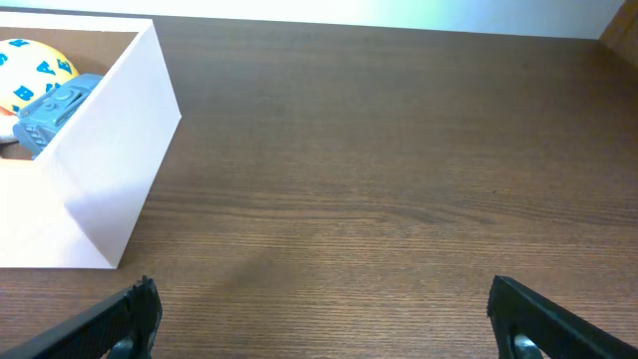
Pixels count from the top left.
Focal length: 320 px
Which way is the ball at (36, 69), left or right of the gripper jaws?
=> For the ball at (36, 69), it's left.
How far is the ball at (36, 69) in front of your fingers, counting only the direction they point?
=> It's 197 mm.
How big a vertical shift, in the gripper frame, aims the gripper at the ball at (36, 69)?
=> 44 mm up in the tool frame.
